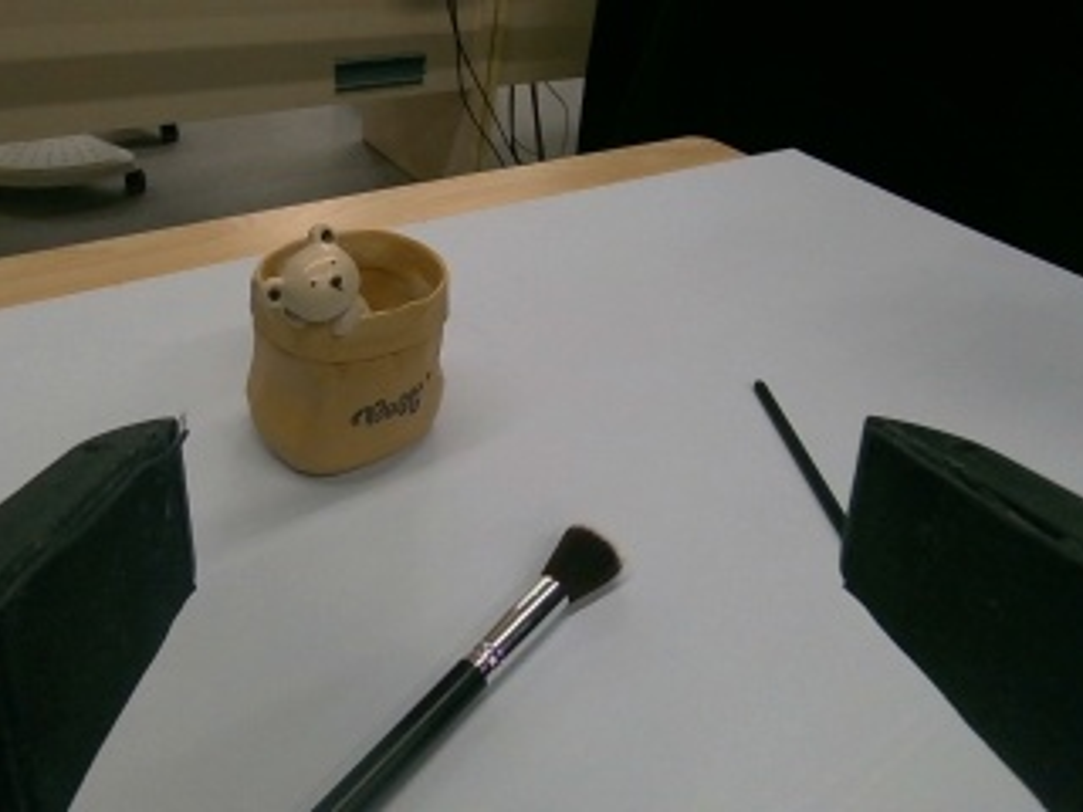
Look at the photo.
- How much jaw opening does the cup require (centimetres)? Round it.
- approx. 7 centimetres
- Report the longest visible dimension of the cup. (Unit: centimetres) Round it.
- approx. 10 centimetres
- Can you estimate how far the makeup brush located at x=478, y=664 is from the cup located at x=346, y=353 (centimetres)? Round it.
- approx. 12 centimetres
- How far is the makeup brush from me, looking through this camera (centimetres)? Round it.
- approx. 24 centimetres
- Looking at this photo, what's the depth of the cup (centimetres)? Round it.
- approx. 27 centimetres
